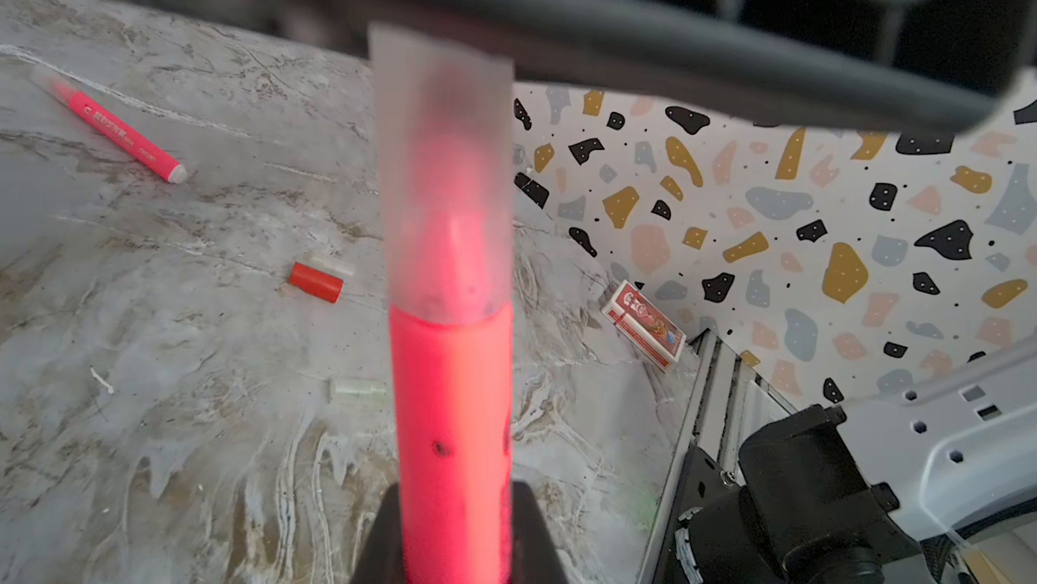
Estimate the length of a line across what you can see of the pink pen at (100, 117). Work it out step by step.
Physical size ≈ 14.6 cm
Opposite edges: (34, 68), (184, 180)
Size in the image = sqrt((184 - 34)^2 + (180 - 68)^2) = 187 px
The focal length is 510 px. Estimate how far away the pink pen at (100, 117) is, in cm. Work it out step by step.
Distance from the camera = focal length * physical size / size in the image = 510 * 14.6 / 187 = 39.8 cm
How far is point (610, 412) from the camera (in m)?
0.46
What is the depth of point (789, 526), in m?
0.30
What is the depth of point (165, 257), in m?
0.34
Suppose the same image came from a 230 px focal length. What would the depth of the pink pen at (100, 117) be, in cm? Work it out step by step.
Distance from the camera = focal length * physical size / size in the image = 230 * 14.6 / 187 = 18.0 cm
